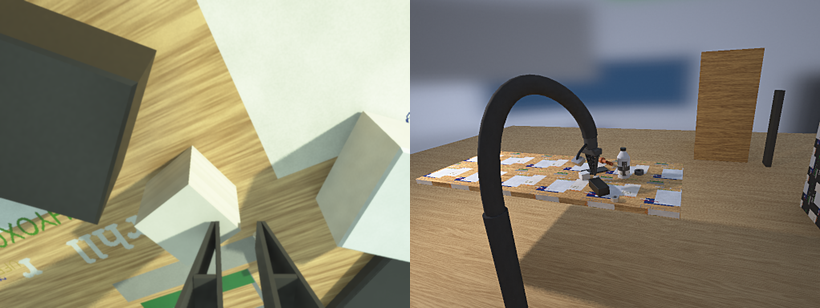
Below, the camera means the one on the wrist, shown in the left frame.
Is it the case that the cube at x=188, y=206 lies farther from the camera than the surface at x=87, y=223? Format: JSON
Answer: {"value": false}
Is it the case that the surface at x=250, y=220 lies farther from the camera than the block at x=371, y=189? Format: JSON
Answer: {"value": true}
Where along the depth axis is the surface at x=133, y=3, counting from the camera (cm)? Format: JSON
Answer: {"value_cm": 11.6}
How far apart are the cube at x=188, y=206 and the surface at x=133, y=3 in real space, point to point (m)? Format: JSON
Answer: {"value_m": 0.073}
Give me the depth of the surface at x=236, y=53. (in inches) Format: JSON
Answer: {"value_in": 4.9}
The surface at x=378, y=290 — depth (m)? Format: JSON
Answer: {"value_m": 0.175}
